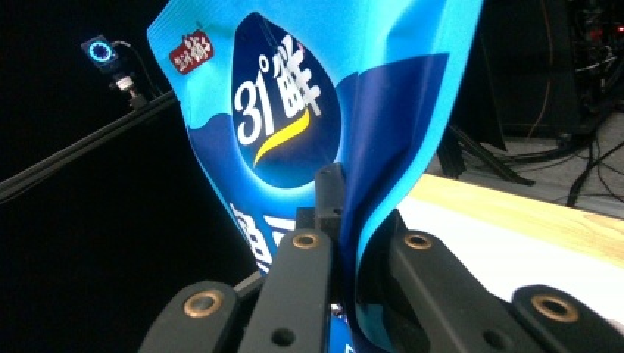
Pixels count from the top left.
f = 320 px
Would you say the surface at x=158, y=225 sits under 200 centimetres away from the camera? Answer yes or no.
Yes

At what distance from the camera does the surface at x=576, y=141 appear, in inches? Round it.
Approx. 56 inches

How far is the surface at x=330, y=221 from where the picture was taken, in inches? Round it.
Approx. 3 inches

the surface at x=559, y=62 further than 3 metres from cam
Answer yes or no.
No

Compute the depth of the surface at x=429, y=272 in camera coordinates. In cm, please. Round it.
Approx. 6 centimetres

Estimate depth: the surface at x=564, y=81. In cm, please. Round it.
Approx. 128 centimetres

